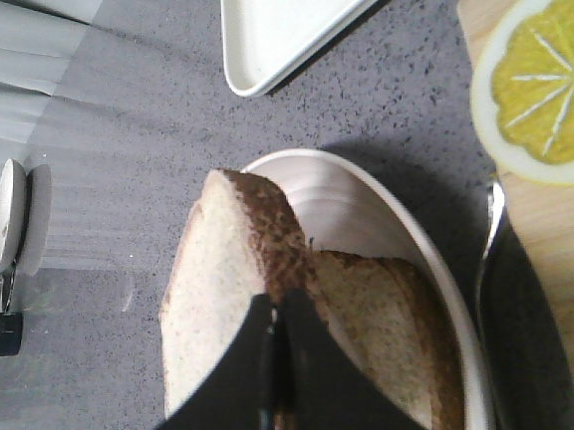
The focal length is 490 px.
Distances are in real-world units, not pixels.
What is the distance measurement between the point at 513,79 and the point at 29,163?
1.001m

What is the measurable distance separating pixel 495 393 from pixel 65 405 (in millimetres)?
519

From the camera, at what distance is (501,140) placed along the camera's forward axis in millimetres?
142

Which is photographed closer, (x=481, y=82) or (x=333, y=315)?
(x=481, y=82)

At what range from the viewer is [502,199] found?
0.475ft

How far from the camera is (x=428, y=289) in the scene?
6.44 inches

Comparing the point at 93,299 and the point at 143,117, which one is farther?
the point at 93,299

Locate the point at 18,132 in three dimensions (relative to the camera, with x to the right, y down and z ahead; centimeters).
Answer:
(-53.8, -16.5, 97.3)

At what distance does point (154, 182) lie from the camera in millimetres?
411

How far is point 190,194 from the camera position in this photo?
0.350 metres

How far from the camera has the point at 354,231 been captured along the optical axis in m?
0.208

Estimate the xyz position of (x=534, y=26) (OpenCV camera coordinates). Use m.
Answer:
(0.069, -0.053, 0.138)

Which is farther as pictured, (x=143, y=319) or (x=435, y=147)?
(x=143, y=319)

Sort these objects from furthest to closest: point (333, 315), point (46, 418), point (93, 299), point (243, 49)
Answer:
point (46, 418) > point (93, 299) > point (243, 49) > point (333, 315)

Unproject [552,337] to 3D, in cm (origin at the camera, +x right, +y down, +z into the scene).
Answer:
(7.5, 3.5, 14.4)

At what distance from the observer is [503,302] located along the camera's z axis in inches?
6.09

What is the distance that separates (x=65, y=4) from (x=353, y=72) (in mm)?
573

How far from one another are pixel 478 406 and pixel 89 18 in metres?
0.709

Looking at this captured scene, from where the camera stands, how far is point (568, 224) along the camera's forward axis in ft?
0.423

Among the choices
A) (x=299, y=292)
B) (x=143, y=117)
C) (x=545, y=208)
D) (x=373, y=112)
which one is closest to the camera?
(x=299, y=292)

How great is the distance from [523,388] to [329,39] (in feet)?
0.543

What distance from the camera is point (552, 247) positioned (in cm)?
13.2

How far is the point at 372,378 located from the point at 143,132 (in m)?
0.348
